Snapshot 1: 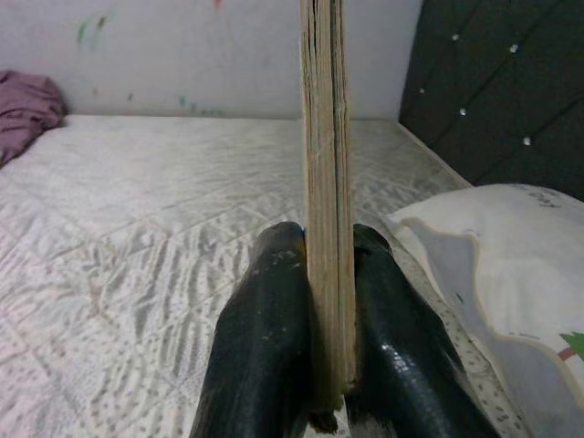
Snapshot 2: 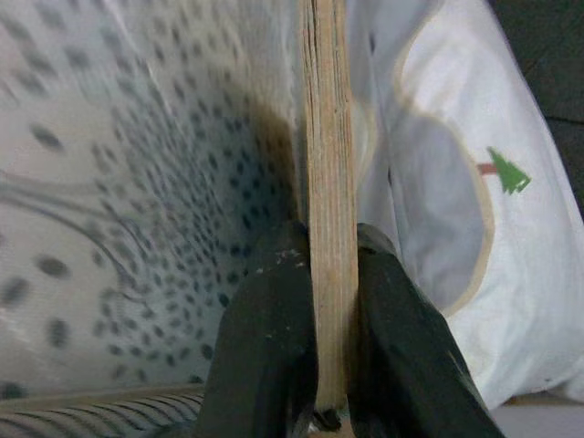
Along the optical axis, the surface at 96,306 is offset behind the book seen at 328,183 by 3.8 centimetres.
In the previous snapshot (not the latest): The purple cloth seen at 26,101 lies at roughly 115.7 centimetres from the camera.
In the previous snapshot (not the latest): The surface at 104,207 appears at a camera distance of 81.9 centimetres.
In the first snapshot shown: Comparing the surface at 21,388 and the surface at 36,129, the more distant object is the surface at 36,129.
